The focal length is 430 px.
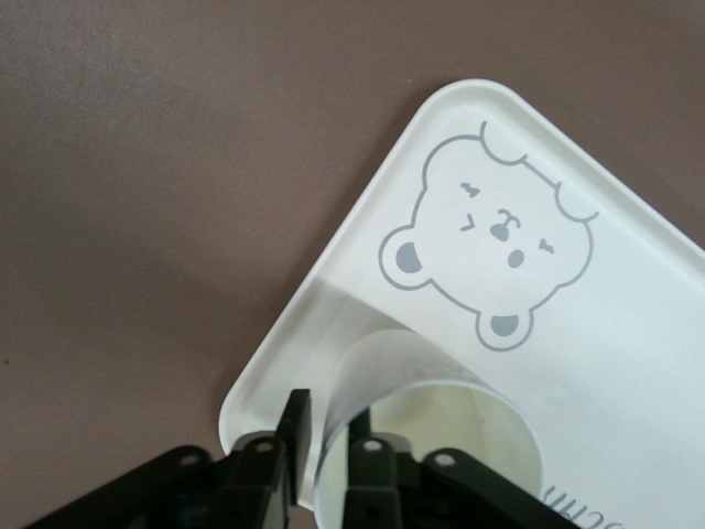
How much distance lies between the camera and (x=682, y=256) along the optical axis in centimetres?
22.6

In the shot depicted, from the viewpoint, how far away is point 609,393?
0.769 feet

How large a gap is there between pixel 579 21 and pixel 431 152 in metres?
0.10

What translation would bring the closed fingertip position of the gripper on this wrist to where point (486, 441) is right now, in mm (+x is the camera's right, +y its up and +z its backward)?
(65, -10, -14)

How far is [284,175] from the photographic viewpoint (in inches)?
7.88

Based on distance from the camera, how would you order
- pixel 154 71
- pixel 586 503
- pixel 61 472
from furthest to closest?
pixel 586 503 > pixel 61 472 > pixel 154 71

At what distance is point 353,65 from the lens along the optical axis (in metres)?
0.20

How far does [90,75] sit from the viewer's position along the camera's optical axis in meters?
0.18

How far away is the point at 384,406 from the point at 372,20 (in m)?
0.18

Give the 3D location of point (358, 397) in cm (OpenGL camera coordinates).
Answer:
(0.1, -4.5, -15.1)

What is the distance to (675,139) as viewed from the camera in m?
0.22

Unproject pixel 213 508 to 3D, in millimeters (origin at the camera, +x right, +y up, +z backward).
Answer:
(-29, -49, -87)

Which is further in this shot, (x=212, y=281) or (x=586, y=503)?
(x=586, y=503)

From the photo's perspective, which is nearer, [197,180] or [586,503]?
[197,180]

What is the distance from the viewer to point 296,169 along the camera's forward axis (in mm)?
200

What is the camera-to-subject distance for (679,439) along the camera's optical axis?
245mm

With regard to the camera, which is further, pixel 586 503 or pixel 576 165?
pixel 586 503

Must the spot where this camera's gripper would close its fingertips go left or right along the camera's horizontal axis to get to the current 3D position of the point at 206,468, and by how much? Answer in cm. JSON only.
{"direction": "left", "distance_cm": 2.8}

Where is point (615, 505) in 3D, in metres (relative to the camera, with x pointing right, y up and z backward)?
(0.151, -0.138, -0.247)

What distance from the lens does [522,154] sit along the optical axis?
20.8 cm

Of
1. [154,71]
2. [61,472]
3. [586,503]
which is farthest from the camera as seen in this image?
[586,503]

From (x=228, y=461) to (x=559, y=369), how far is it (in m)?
0.18

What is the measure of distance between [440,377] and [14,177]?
19.9cm

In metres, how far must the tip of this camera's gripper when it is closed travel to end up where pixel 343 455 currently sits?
0.02

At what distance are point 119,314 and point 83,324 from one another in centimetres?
1.7

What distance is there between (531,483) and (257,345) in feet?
0.43

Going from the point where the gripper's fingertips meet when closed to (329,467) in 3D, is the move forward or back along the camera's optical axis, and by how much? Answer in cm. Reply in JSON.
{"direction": "back", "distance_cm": 2.0}
